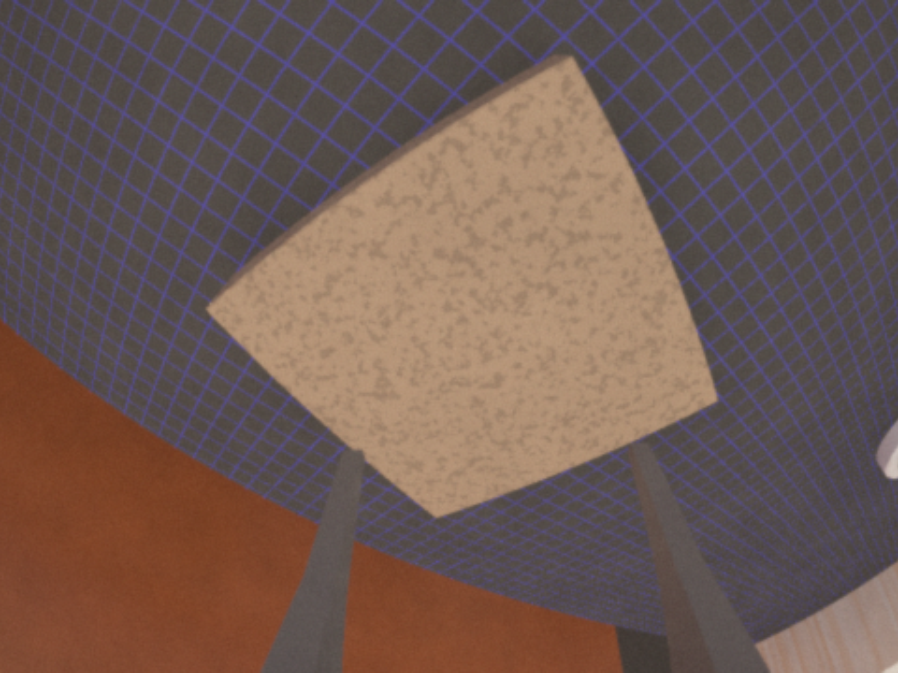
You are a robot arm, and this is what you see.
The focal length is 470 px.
- which one closer to gripper, the spot at pixel [814, 305] or the box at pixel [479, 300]?
- the box
- Give me the side offset to the spot at pixel [318, 221], measured from the fingertips.
- 5.9 centimeters to the left
- Is the fingertip distance to the spot at pixel [788, 341] shorter than 40 centimeters? (Y/N)
- Y
